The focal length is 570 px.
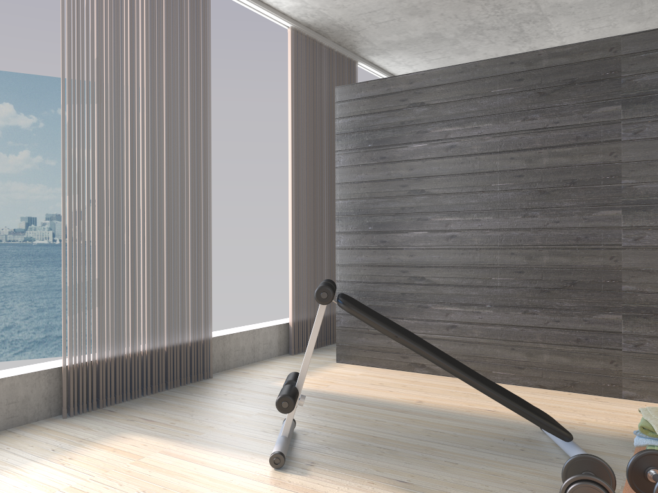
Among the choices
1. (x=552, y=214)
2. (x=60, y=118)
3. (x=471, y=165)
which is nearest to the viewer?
(x=552, y=214)

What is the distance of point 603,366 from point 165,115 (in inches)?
122

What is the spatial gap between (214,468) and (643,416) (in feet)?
6.15

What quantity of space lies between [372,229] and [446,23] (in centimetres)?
193

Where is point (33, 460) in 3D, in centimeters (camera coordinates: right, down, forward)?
(-126, 91, 243)

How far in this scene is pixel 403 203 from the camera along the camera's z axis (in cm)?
411

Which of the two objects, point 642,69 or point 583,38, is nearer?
point 642,69

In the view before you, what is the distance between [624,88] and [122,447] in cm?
333

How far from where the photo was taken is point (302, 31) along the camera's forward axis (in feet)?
15.8

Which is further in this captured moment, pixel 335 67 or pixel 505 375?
pixel 335 67

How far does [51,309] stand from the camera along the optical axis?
29.8m

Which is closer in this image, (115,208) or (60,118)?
(115,208)

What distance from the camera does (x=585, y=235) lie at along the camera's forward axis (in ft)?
11.3

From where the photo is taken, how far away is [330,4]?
4.37m

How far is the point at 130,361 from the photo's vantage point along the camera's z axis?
342 cm

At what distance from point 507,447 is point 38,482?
196cm

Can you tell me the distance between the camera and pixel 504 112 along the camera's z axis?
3.72 m

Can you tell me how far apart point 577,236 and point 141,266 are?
105 inches

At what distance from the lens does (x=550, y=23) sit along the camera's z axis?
188 inches

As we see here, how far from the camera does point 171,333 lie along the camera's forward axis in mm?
3629

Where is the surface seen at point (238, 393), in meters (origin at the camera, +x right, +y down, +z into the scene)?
(-0.56, 0.91, 3.52)

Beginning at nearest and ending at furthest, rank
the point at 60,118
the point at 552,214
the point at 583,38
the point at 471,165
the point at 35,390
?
the point at 35,390 → the point at 552,214 → the point at 471,165 → the point at 583,38 → the point at 60,118

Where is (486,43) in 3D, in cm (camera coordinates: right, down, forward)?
(146, -187, 526)
